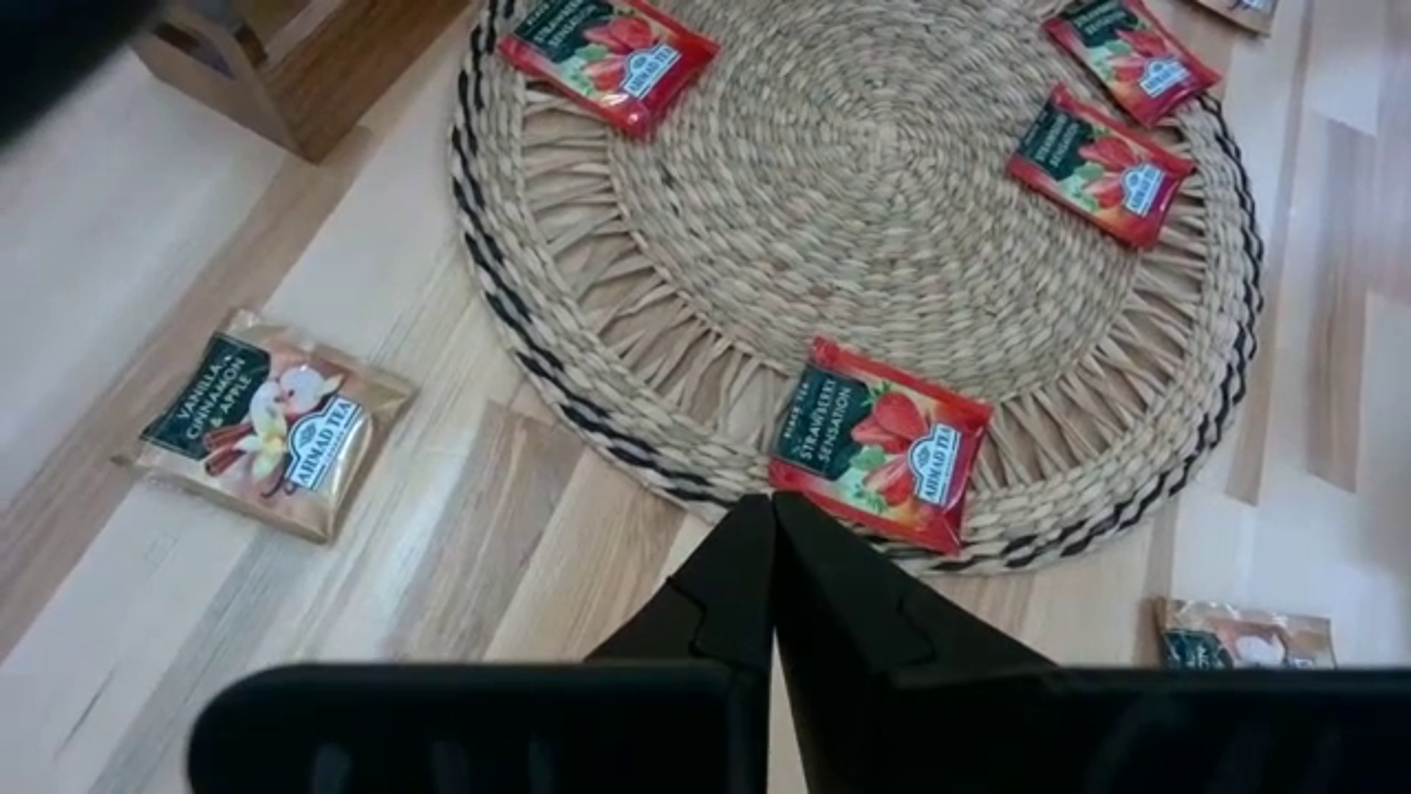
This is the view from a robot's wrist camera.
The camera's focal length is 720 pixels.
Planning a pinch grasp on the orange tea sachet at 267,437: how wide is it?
About 0.071 meters.

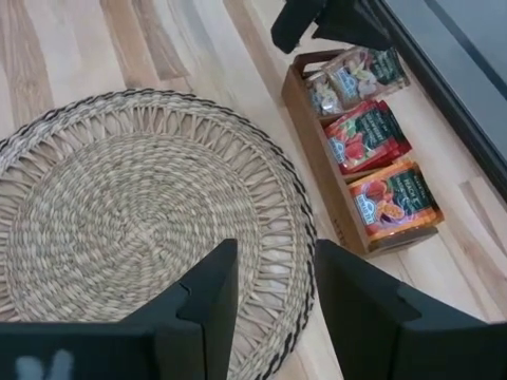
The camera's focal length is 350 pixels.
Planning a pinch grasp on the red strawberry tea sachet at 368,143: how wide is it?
About 0.073 meters.

